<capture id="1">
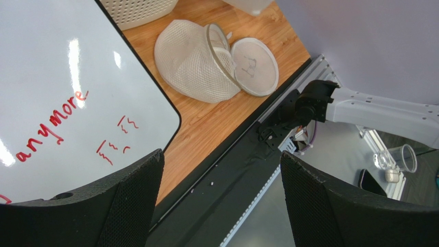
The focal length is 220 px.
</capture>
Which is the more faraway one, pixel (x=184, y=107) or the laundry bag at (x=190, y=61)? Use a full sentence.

Between pixel (x=184, y=107) and the laundry bag at (x=190, y=61), the object deeper in the scene is pixel (x=184, y=107).

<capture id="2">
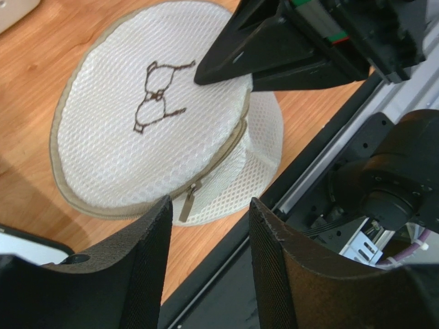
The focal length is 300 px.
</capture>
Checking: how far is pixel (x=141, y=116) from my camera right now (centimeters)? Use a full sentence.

In this image, the depth of pixel (x=141, y=116) is roughly 18.1 centimeters.

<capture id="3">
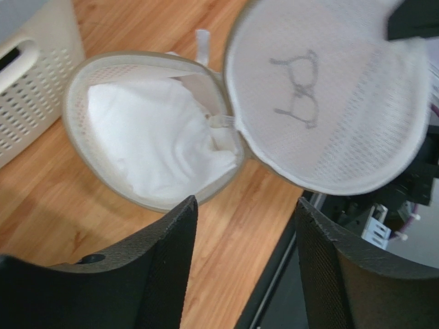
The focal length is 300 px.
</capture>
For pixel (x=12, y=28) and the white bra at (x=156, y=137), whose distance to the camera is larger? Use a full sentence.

In this photo, of pixel (x=12, y=28) and the white bra at (x=156, y=137), the more distant one is the white bra at (x=156, y=137).

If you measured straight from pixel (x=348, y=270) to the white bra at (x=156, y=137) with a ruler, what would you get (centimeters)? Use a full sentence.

Pixel (x=348, y=270) and the white bra at (x=156, y=137) are 28.0 centimeters apart.

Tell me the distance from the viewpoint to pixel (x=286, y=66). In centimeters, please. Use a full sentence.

The camera depth at pixel (x=286, y=66) is 20.5 centimeters.

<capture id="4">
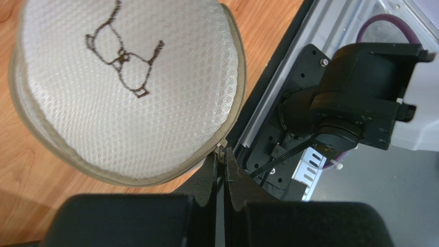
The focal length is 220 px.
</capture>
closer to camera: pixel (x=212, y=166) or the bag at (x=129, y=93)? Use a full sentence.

Between pixel (x=212, y=166) and the bag at (x=129, y=93), the one more in the foreground is pixel (x=212, y=166).

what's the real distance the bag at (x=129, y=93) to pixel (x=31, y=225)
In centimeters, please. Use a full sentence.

The 3D distance between the bag at (x=129, y=93) and pixel (x=31, y=225) comes to 18.9 centimeters.

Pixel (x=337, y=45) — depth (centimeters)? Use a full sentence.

In camera coordinates, pixel (x=337, y=45) has a depth of 34.0 centimeters.

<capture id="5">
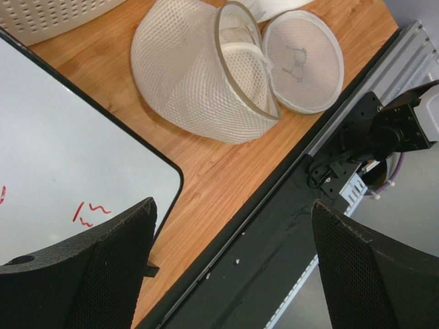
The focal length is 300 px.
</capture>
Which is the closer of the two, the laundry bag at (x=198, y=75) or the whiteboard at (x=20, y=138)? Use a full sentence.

Comparing how far the laundry bag at (x=198, y=75) and the whiteboard at (x=20, y=138) are from the camera, the nearer is the whiteboard.

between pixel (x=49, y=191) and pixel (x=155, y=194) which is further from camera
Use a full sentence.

Between pixel (x=155, y=194) and pixel (x=49, y=191), the one that lies farther from the camera is pixel (x=155, y=194).

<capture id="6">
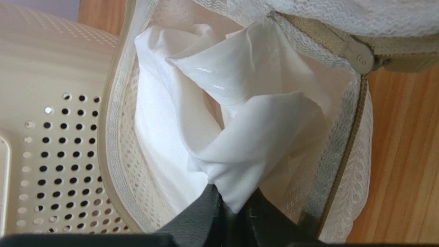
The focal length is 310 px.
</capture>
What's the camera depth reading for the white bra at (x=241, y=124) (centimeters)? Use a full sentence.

The white bra at (x=241, y=124) sits 10.0 centimeters from the camera.

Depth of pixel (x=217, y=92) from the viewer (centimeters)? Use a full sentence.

Judging by eye, pixel (x=217, y=92) is 11.6 centimeters from the camera.

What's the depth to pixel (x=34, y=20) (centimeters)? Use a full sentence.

From the viewpoint of this photo, pixel (x=34, y=20) is 24.5 centimeters away.

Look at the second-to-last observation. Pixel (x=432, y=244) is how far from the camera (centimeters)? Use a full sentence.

The distance from the camera to pixel (x=432, y=244) is 54.9 centimeters.

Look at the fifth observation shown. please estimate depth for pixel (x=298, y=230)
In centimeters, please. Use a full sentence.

The depth of pixel (x=298, y=230) is 44.0 centimeters.

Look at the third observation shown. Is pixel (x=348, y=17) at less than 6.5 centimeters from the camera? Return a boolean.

false

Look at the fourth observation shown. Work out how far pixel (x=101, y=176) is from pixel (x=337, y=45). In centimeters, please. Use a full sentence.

Between pixel (x=101, y=176) and pixel (x=337, y=45), the distance is 35.8 centimeters.

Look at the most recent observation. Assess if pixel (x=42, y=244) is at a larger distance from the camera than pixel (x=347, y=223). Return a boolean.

false

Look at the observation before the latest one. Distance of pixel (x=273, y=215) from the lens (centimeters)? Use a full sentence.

The depth of pixel (x=273, y=215) is 42.7 centimeters.

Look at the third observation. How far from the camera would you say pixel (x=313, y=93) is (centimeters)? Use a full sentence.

Along the camera's viewing axis, pixel (x=313, y=93) is 20.1 centimeters out.

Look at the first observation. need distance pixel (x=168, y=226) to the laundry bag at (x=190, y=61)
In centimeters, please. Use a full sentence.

Going straight from pixel (x=168, y=226) to the laundry bag at (x=190, y=61) covers 29.7 centimeters.

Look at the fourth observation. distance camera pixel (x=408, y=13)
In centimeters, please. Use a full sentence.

The camera sees pixel (x=408, y=13) at a depth of 39.7 centimeters.

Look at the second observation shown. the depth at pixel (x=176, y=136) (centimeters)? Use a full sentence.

Pixel (x=176, y=136) has a depth from the camera of 16.4 centimeters.

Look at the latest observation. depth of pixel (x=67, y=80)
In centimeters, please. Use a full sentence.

The camera sees pixel (x=67, y=80) at a depth of 21.7 centimeters.

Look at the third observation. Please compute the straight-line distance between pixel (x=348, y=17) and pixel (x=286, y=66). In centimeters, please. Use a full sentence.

From pixel (x=348, y=17) to pixel (x=286, y=66) it is 5.3 centimeters.

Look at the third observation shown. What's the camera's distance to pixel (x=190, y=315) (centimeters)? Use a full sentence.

Seen from the camera, pixel (x=190, y=315) lies at a depth of 34.1 centimeters.

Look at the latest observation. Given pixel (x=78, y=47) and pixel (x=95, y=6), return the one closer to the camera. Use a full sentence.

Of pixel (x=78, y=47) and pixel (x=95, y=6), nearest the camera position is pixel (x=78, y=47).

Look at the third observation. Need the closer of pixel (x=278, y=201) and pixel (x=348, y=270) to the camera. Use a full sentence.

Of pixel (x=348, y=270) and pixel (x=278, y=201), the one nearer the lens is pixel (x=348, y=270).

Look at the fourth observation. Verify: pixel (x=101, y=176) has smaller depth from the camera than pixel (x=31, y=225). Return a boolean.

true

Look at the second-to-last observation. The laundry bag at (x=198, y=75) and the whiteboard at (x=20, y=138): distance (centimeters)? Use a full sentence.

The segment joining the laundry bag at (x=198, y=75) and the whiteboard at (x=20, y=138) has a length of 16.4 centimeters.

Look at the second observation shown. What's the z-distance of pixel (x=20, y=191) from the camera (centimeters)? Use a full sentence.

The estimated depth of pixel (x=20, y=191) from the camera is 27.8 centimeters.

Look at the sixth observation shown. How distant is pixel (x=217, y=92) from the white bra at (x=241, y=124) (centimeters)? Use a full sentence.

Measured point to point, the white bra at (x=241, y=124) and pixel (x=217, y=92) are 2.2 centimeters apart.

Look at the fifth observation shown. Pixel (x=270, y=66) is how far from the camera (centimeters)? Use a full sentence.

Relative to the camera, pixel (x=270, y=66) sits at a depth of 40.5 centimeters.

